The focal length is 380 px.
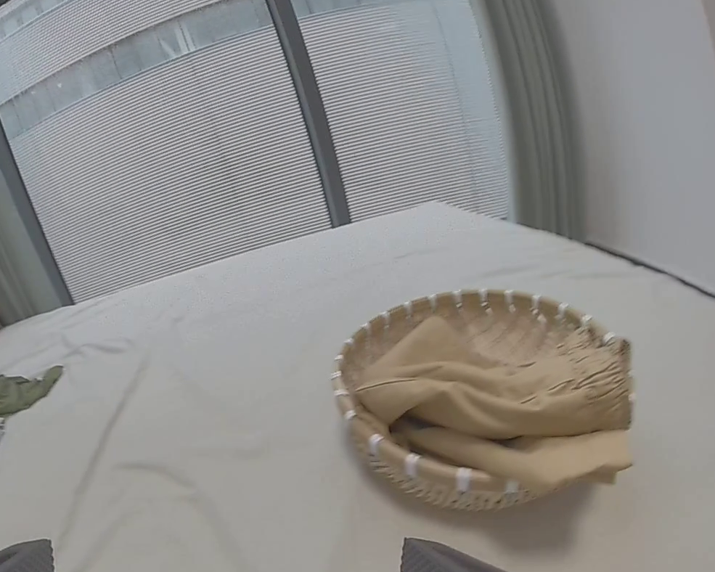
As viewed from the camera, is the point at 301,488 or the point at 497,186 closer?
the point at 301,488

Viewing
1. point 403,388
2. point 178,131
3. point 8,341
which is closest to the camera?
point 403,388

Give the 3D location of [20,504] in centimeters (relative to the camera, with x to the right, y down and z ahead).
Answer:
(-40.4, 26.8, 28.5)

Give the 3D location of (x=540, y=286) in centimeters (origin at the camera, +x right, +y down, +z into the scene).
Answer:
(31.5, -0.7, 65.7)

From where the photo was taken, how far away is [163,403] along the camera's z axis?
48.0 cm

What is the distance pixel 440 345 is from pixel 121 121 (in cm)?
173.0

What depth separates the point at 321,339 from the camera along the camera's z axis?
1.971 ft

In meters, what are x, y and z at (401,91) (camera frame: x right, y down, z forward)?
(0.222, -0.828, 1.621)

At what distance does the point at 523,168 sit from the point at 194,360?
5.374 ft

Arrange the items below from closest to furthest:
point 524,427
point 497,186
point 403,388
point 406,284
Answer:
point 524,427, point 403,388, point 406,284, point 497,186

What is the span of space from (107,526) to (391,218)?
1287 millimetres

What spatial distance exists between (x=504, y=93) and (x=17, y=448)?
6.588 feet

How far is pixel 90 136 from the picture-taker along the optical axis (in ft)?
4.643

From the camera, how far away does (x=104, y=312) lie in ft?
3.415

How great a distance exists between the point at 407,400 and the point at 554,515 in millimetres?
153

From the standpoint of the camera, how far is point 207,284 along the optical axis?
1.063 meters

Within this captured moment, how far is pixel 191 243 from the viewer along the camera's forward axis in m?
1.668

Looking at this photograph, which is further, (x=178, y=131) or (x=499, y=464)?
(x=178, y=131)

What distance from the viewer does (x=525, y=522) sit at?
258 mm

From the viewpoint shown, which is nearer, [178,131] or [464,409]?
[464,409]

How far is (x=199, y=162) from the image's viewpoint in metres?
1.586

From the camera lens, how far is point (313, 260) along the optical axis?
3.514 ft

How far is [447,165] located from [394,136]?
27.0cm
